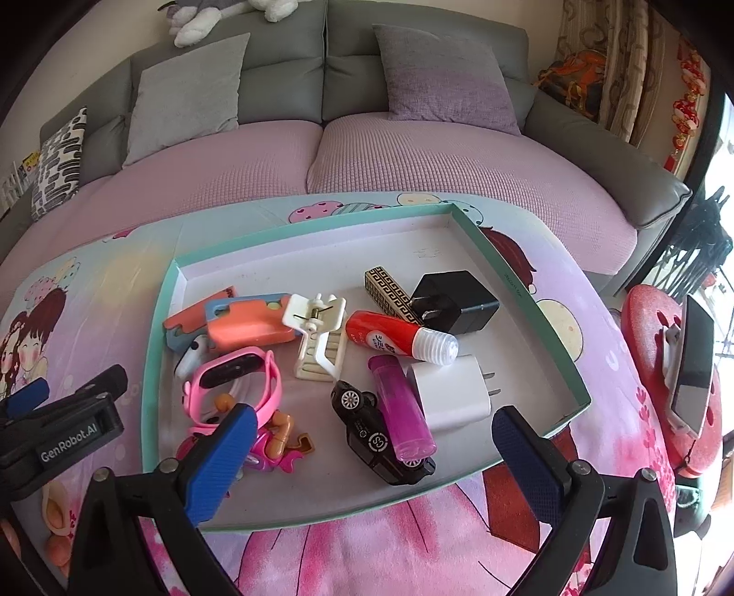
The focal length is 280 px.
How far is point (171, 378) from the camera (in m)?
0.179
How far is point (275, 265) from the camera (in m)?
0.247
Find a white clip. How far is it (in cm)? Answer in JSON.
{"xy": [319, 319], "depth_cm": 16.3}
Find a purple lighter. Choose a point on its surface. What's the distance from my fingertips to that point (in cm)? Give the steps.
Where the fingertips would meet: at (374, 401), depth ≈ 12.9 cm
Purple lighter: at (411, 439), depth ≈ 12.1 cm
Forward = object depth - fingertip depth = 12.1 - 12.9 = -0.8 cm
Right of the fingertips ≈ 1.7 cm
Down from the fingertips ≈ 1.7 cm
Distance = sqrt(forward^2 + right^2 + down^2) = sqrt((-0.8)^2 + 1.7^2 + 1.7^2) = 2.5 cm
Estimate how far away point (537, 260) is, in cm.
26.2
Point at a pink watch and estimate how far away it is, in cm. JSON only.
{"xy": [246, 361], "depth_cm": 15.6}
